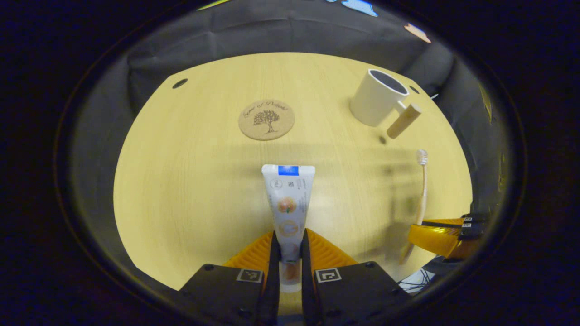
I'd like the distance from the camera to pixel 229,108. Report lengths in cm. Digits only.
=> 23.5
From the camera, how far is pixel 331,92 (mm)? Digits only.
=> 280
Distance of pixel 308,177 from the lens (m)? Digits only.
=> 0.092
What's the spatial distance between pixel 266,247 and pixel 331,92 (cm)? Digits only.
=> 34.1
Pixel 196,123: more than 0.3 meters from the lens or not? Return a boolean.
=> false
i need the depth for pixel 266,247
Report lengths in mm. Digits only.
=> 104
